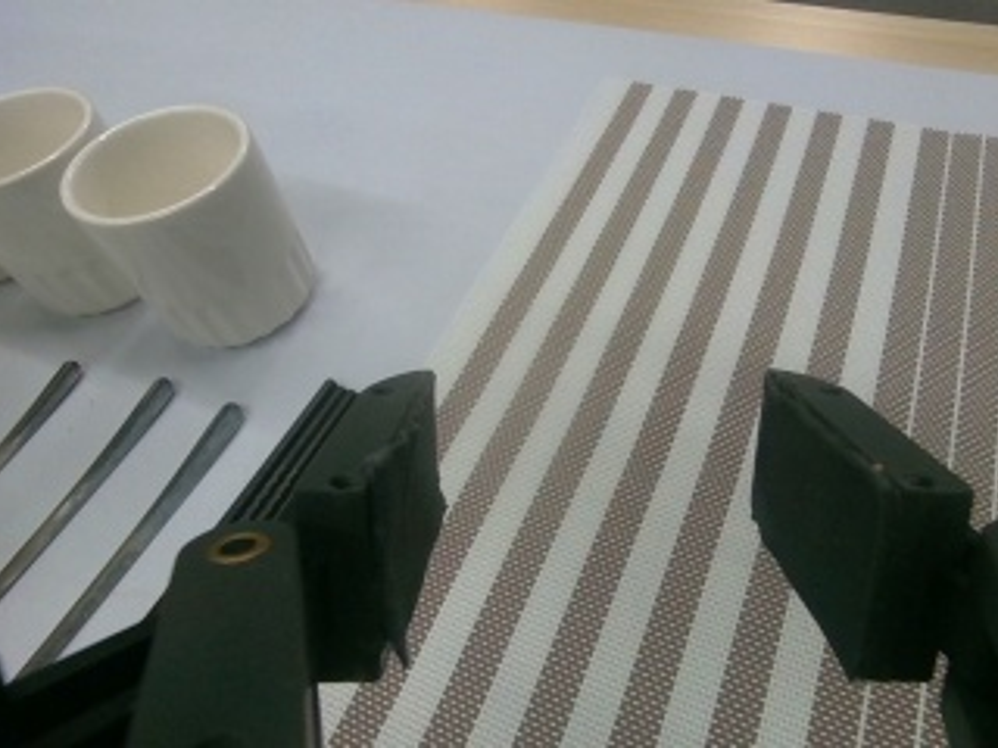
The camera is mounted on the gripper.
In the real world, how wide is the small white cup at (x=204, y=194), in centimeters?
6 cm
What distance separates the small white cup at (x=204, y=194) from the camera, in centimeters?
21 cm
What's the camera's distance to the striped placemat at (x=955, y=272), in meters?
0.25 m
